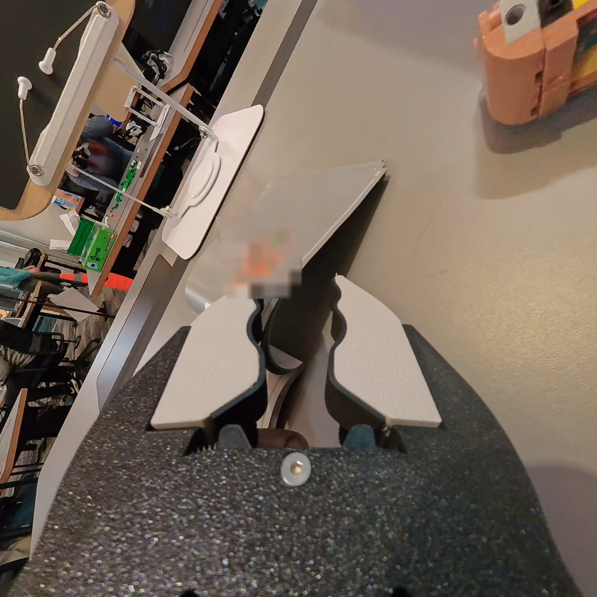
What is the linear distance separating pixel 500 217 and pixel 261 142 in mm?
275

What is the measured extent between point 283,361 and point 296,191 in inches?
5.65

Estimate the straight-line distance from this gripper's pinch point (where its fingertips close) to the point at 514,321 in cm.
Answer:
10.2

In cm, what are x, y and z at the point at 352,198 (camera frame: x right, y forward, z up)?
(3.5, 16.1, 6.4)

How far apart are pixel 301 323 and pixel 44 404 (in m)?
5.05

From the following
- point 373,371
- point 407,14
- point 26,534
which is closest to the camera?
point 373,371

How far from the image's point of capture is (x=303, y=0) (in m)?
0.34

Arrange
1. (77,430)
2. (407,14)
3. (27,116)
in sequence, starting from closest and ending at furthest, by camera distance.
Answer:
(407,14), (27,116), (77,430)

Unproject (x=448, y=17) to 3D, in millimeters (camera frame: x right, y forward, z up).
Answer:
(105, 176, 197)

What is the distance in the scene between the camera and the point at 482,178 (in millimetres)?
132

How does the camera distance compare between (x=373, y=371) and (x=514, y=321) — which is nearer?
(x=373, y=371)

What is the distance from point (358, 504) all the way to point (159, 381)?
0.193 feet

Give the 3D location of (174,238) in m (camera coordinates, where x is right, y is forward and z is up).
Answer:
(-0.193, 0.390, 0.094)

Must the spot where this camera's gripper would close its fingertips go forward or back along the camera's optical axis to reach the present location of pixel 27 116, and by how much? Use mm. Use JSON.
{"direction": "forward", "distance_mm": 136}

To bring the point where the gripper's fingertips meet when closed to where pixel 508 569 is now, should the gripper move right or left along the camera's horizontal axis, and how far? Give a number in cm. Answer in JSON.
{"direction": "right", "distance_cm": 3.3}

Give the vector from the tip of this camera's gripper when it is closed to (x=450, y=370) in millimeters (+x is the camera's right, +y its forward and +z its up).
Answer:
(46, -69, -31)

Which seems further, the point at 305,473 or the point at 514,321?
the point at 514,321

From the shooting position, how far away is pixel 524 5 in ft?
0.30

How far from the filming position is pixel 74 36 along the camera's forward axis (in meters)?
0.28

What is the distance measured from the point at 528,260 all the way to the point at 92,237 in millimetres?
1788

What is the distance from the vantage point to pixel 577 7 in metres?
0.09

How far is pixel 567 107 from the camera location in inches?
4.60

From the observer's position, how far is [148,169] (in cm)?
131.2

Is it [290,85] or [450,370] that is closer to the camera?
[450,370]

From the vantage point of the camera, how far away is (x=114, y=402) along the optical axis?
0.07m

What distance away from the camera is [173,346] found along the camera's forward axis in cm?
8.4

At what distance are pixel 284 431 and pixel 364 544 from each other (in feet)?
0.40
